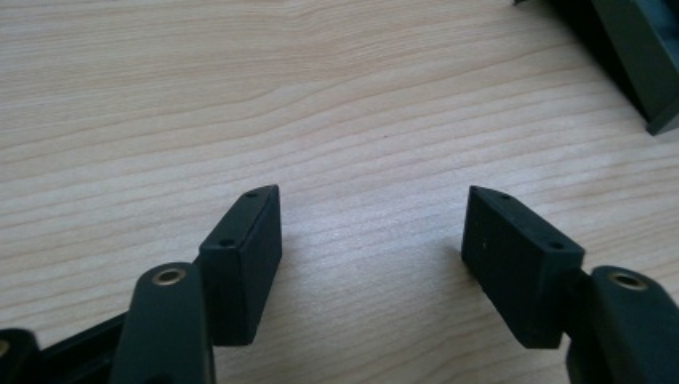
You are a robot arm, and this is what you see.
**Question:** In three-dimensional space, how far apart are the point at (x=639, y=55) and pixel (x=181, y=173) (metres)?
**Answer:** approx 0.178 meters

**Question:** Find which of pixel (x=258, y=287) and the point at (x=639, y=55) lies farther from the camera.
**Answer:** The point at (x=639, y=55), by depth.

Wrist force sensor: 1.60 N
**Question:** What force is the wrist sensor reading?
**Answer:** 1.60 N

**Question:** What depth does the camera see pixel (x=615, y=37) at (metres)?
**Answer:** 0.138 meters or so.

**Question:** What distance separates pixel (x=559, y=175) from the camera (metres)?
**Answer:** Close to 0.127 meters.

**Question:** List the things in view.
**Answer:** Two black gripper fingers, a wooden surface, part of a dark object

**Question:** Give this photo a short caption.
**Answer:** Open gripper above a tabletop

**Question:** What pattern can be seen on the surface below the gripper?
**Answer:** It has a pale wood grain of fine, gently curving lines.

